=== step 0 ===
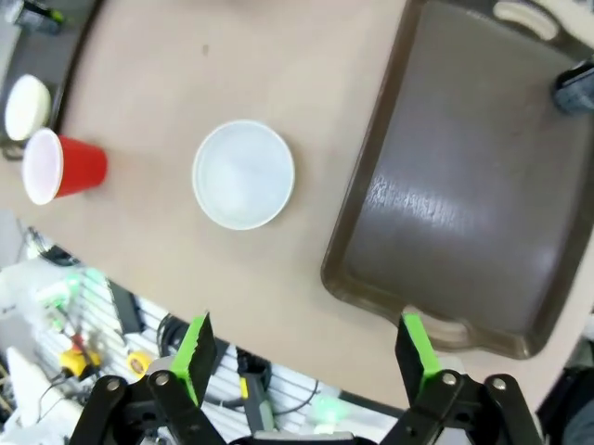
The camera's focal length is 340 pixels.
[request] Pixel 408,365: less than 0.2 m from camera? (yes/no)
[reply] yes
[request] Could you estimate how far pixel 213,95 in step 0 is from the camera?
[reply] approx. 0.388 m
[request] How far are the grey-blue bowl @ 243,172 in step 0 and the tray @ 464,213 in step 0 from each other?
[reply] approx. 0.255 m
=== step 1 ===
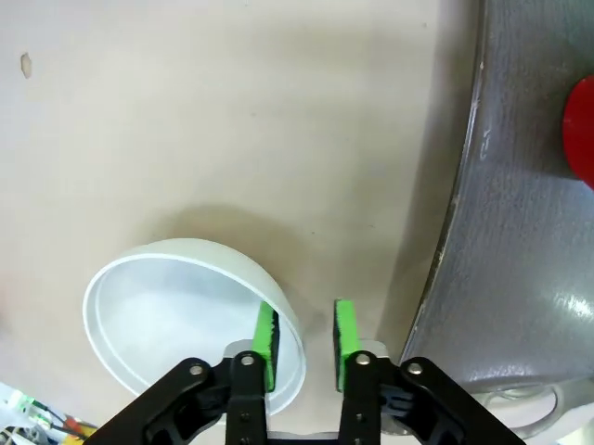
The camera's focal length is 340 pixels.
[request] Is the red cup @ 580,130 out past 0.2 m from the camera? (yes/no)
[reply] no
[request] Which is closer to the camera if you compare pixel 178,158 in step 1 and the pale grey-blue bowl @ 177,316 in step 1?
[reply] pixel 178,158 in step 1
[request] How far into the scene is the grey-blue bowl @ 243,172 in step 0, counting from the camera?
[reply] approx. 0.389 m
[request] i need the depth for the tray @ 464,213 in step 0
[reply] approx. 0.335 m
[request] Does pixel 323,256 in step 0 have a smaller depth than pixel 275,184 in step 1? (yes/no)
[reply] no
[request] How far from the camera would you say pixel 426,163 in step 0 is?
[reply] approx. 0.338 m
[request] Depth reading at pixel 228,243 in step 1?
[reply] approx. 0.175 m
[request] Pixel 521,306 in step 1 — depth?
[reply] approx. 0.182 m
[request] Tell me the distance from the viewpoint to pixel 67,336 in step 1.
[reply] approx. 0.220 m
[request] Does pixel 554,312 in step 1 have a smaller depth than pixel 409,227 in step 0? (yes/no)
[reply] yes
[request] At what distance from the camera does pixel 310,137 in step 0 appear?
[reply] approx. 0.367 m
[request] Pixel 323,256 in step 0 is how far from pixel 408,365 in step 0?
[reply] approx. 0.269 m
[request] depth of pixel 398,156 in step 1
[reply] approx. 0.151 m
